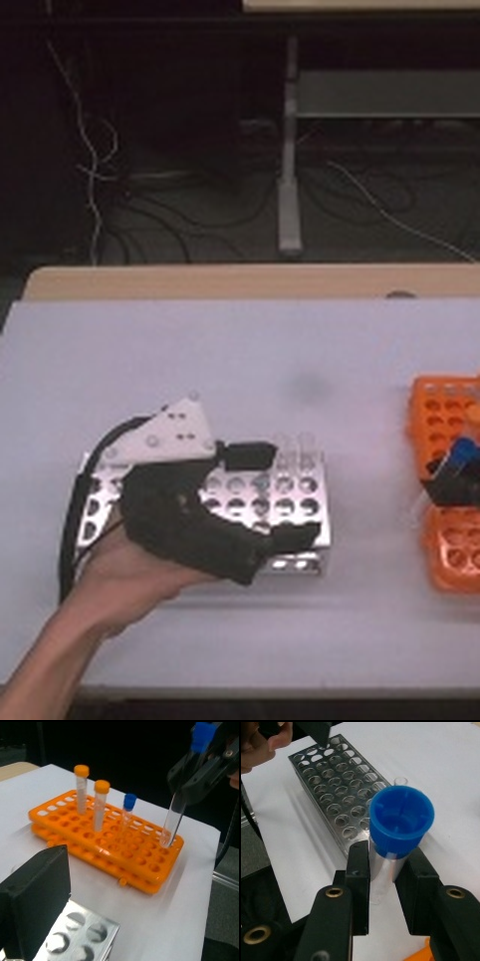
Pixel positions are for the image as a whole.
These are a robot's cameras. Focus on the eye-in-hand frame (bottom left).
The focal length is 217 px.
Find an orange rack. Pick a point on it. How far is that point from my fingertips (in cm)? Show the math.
Where the fingertips would meet: at (155, 855), depth ≈ 11.4 cm
Orange rack: at (126, 851), depth ≈ 32.5 cm
Forward = object depth − fingertip depth = 32.5 − 11.4 = 21.1 cm
Right of the fingertips ≈ -2.7 cm
Down from the fingertips ≈ 0.8 cm
Distance = √(forward² + right² + down²) = √(21.1² + (-2.7)² + 0.8²) = 21.3 cm
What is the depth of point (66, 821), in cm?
34.8
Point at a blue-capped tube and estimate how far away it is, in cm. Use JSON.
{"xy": [127, 809], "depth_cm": 28.8}
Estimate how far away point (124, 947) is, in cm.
26.2
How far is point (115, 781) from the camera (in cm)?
130.7
